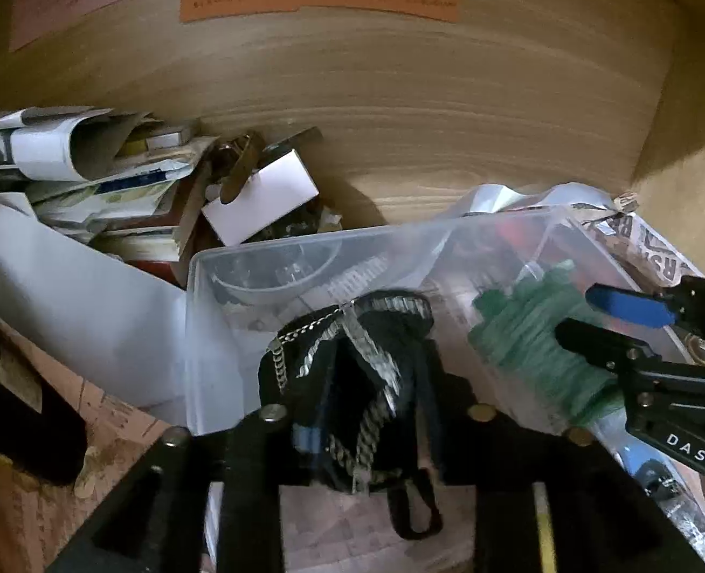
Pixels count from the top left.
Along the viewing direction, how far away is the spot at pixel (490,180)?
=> roughly 12.0 inches
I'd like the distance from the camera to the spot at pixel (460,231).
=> roughly 8.1 inches
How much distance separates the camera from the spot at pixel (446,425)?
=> roughly 2.9 inches
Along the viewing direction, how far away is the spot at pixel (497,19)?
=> roughly 7.2 inches
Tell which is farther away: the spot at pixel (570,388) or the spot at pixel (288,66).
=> the spot at pixel (288,66)
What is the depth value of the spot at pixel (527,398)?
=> roughly 7.3 inches
